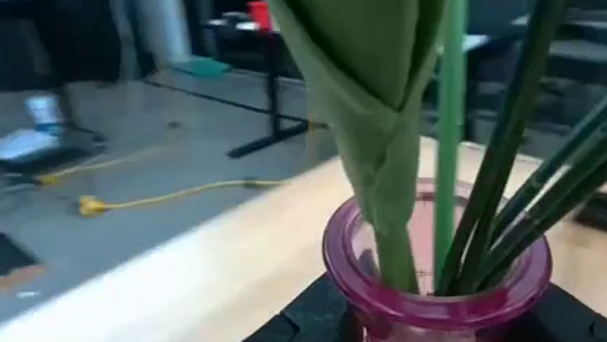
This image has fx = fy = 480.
how much farther the surface at (97, 24) is than the surface at (46, 181): 1.04m
the surface at (371, 62) depth from viewpoint: 0.06m
Euclidean the surface at (49, 99)–the surface at (346, 231): 3.76m
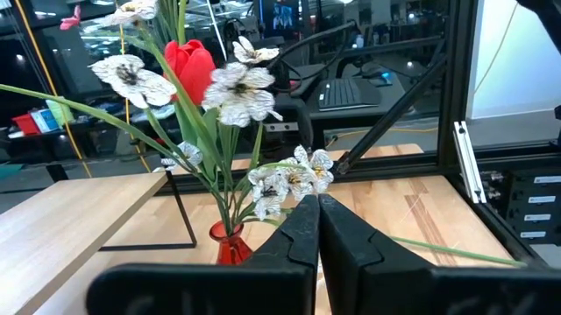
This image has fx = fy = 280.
how much farther the surface at (94, 44) is than the surface at (147, 209): 2.66m
the surface at (75, 233) depth from viewpoint: 0.31m
Euclidean the surface at (94, 44)–the surface at (66, 266): 3.93m
